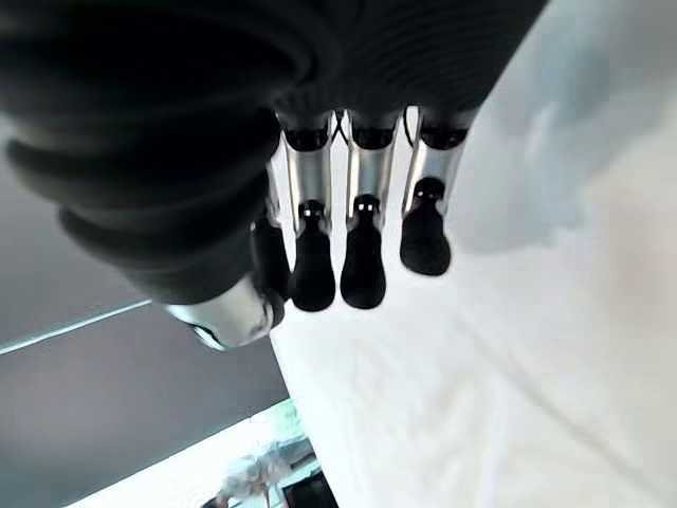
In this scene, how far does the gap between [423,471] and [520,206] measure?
0.982 ft

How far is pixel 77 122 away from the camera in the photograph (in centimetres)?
4.8

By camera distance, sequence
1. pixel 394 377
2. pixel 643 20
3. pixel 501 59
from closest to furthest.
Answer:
pixel 501 59
pixel 643 20
pixel 394 377

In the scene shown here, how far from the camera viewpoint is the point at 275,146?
0.221 ft

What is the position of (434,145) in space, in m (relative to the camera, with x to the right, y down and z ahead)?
(0.041, -0.046, 0.123)

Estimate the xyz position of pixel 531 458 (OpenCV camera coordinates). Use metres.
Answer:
(0.141, 0.127, 0.225)

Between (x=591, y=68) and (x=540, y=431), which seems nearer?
(x=591, y=68)

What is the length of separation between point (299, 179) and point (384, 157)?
0.127ft

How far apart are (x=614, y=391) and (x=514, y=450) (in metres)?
0.096

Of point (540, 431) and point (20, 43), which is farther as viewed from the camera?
point (540, 431)

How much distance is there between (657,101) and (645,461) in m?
0.169

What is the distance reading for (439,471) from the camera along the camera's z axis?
12.70 inches

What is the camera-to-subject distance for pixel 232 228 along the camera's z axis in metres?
0.070

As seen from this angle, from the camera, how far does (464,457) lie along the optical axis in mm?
285

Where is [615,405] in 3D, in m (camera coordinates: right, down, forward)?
(0.149, 0.069, 0.170)

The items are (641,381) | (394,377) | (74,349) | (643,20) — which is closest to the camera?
(643,20)

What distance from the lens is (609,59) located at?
12.7 cm

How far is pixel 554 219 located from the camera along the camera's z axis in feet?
0.545

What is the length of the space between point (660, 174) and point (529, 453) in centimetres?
19.0

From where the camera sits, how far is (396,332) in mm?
317

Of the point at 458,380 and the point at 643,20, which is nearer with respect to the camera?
the point at 643,20

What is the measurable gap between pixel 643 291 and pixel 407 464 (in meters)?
0.313

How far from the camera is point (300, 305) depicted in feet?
0.438
